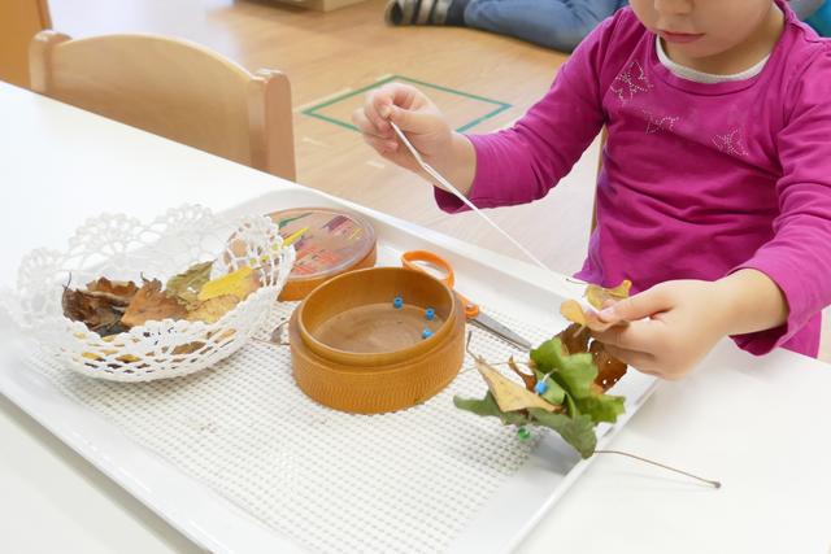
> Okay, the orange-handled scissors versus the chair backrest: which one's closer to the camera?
The orange-handled scissors is in front.
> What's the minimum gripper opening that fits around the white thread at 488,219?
Roughly 0.3 centimeters.
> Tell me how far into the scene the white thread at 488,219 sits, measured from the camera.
Looks like 94.9 centimeters.
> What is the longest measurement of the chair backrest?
I'd guess 29.7 centimeters.
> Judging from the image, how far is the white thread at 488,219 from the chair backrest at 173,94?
About 54.4 centimeters.
